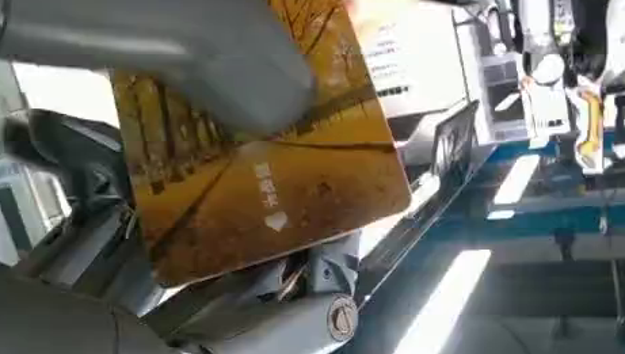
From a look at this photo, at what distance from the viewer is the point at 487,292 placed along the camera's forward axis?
12.032 ft

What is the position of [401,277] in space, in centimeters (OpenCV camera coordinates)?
(60.4, 68.3, 398.5)

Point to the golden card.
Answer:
(294, 185)

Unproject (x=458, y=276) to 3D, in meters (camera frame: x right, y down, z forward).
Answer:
(0.910, 0.618, 3.661)

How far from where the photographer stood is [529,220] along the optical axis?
4270 millimetres

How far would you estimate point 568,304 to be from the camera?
3375 mm

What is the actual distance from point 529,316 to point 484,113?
2.842 metres

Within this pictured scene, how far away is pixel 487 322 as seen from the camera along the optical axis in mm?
3483

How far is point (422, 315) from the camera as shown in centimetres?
327.6

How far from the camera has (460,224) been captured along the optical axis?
4.605 meters

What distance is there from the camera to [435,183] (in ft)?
16.981

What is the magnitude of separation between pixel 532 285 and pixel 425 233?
110.8 centimetres

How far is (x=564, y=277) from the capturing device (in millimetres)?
3522
